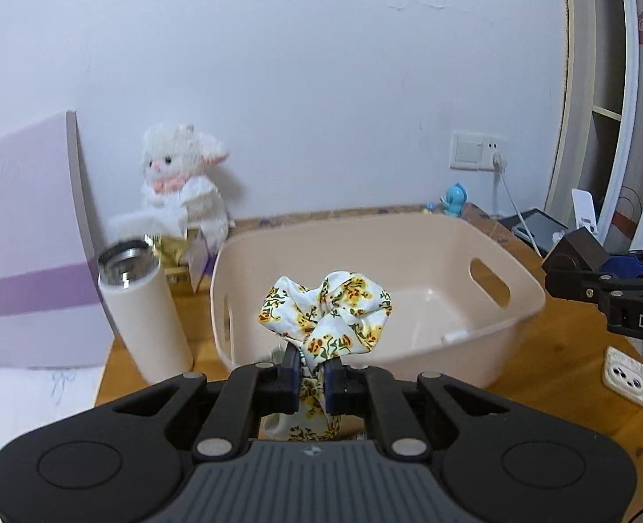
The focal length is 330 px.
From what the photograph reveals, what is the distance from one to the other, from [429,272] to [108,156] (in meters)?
0.608

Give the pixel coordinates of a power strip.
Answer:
(637,381)

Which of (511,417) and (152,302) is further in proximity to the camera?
(152,302)

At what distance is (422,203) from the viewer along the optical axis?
74.0cm

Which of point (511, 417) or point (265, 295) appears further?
point (265, 295)

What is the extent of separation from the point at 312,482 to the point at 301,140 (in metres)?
0.624

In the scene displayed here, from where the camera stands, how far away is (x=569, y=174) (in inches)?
30.32

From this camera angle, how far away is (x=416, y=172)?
697mm

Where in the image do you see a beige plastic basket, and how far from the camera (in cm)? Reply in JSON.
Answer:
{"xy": [401, 239], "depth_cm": 40.7}

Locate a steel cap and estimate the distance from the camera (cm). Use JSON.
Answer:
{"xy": [128, 263], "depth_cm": 25.0}

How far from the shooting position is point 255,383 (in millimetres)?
91

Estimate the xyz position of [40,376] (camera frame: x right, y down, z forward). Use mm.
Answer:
(-683, 274, 551)

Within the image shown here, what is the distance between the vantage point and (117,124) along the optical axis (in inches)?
19.69

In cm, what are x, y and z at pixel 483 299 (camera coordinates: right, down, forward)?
(19.2, 4.3, 36.0)

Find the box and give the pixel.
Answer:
(579, 252)

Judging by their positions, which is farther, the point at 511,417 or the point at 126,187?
the point at 126,187

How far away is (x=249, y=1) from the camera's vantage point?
0.446 metres

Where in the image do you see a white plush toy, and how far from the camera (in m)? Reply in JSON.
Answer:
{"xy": [188, 177], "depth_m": 0.493}

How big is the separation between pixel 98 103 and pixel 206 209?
0.317 m

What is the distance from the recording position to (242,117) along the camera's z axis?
0.561 metres

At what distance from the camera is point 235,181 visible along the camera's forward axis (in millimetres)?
622

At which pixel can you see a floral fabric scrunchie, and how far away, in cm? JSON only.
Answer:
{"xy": [334, 315], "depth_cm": 14.2}

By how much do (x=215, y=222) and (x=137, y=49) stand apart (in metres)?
0.367
